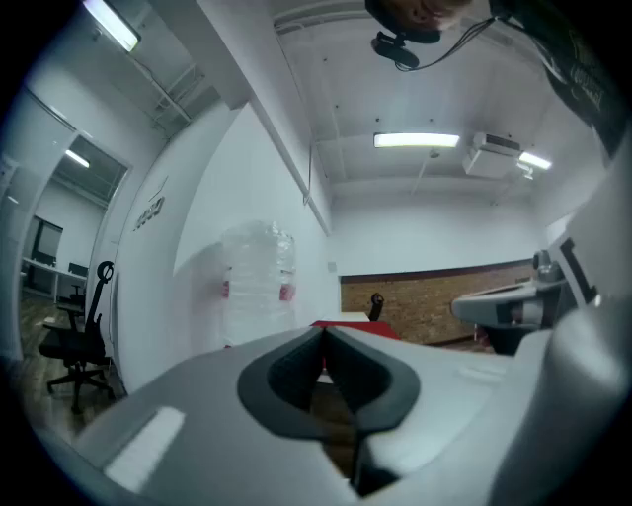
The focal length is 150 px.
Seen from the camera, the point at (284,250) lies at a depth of 0.46 m.
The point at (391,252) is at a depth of 2.29 m.
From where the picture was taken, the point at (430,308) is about 2.02 m away.
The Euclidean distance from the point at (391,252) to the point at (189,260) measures 2.50 m.
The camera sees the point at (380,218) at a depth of 2.46 m.
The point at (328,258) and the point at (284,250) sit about 1.99 m from each other.
